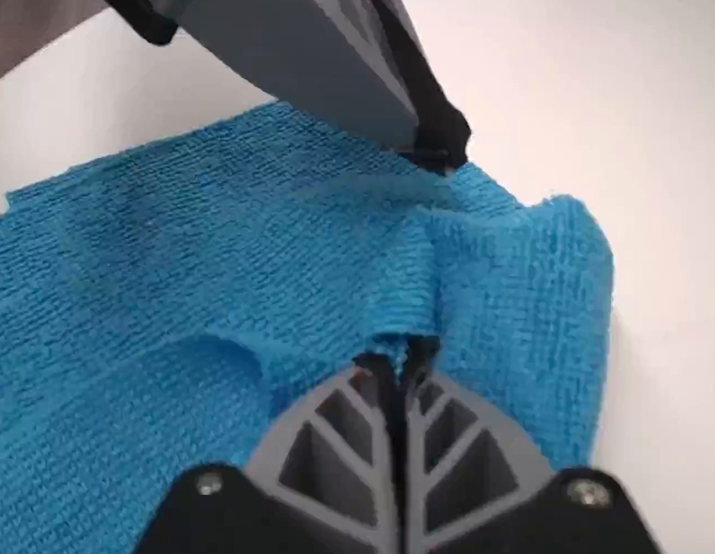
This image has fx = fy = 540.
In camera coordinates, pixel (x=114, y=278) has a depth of thirteen centimetres.
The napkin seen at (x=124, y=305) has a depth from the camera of thirteen centimetres.
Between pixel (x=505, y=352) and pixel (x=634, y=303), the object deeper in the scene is pixel (x=634, y=303).
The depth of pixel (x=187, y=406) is eleven centimetres.
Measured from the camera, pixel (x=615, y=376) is thirteen centimetres away.
